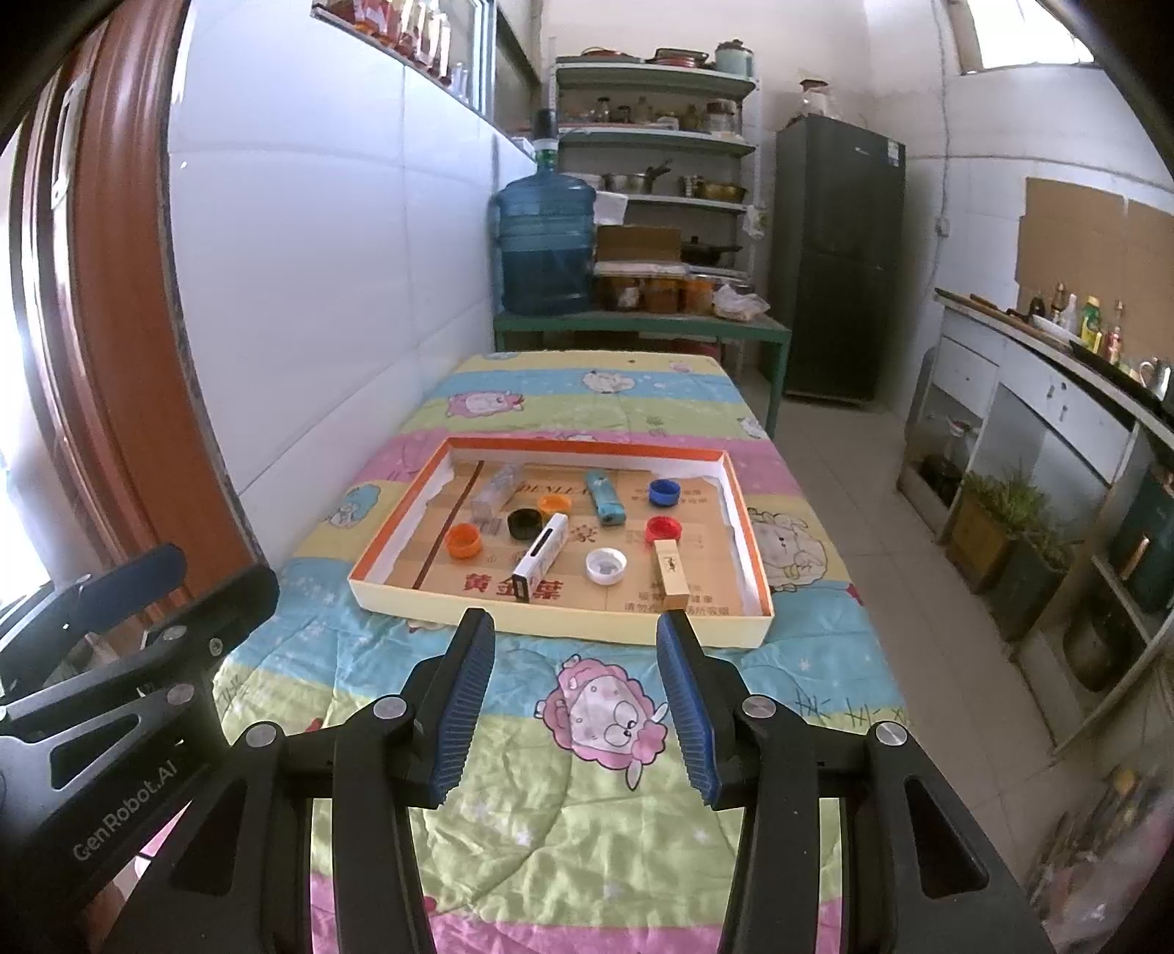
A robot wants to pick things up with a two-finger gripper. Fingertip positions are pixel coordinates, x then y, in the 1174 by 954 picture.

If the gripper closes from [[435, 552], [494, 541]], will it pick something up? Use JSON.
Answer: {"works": true}

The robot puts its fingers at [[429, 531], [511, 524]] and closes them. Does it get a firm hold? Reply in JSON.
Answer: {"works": false, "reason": "misses"}

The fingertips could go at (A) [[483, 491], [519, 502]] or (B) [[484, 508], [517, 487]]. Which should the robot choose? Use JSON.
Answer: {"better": "A", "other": "too_narrow"}

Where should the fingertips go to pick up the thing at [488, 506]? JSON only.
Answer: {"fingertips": [[464, 498], [539, 492]]}

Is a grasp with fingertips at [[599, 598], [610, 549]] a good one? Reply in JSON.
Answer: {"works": true}

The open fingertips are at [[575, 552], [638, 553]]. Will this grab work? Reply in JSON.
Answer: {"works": false, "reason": "slips"}

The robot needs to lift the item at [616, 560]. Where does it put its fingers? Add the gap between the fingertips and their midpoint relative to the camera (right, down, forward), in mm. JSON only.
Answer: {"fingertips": [[572, 570], [638, 574]], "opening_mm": 52, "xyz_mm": [19, 56, 352]}

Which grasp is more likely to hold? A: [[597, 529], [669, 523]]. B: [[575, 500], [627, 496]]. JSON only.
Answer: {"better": "B", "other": "blocked"}

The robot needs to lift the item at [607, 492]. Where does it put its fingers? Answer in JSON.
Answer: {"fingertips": [[581, 503], [624, 498]]}

